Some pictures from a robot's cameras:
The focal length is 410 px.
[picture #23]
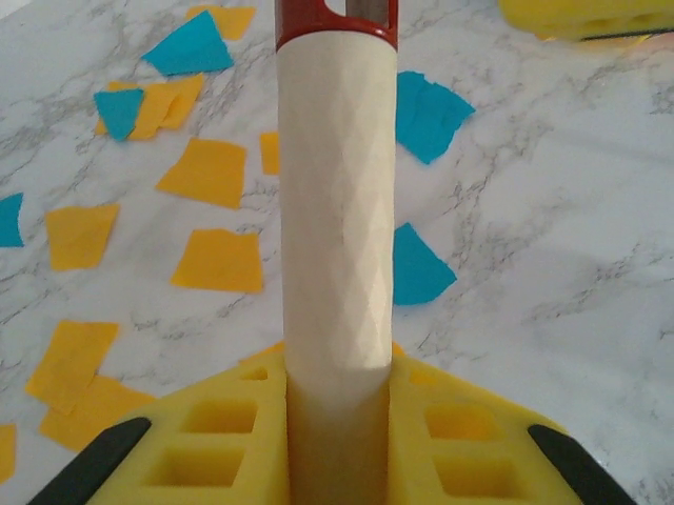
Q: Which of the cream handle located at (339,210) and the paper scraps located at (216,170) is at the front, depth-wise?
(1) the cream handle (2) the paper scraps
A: 1
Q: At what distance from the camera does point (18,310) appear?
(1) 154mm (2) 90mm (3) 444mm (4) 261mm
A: 4
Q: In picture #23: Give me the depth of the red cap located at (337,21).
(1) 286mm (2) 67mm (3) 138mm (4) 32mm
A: 2
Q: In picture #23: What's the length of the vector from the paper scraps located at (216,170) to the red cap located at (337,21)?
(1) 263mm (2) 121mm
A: 1
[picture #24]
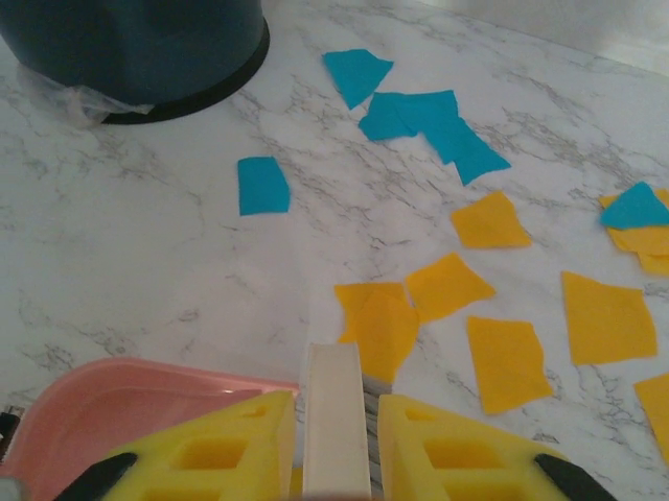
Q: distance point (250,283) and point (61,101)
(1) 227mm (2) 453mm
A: 1
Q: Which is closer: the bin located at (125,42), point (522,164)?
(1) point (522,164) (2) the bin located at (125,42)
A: 2
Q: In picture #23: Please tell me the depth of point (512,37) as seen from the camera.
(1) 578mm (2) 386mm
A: 2
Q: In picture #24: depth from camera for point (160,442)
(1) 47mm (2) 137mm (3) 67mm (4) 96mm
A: 3
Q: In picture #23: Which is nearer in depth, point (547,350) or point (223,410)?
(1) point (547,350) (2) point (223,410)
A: 2
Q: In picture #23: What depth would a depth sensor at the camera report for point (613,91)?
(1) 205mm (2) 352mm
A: 2
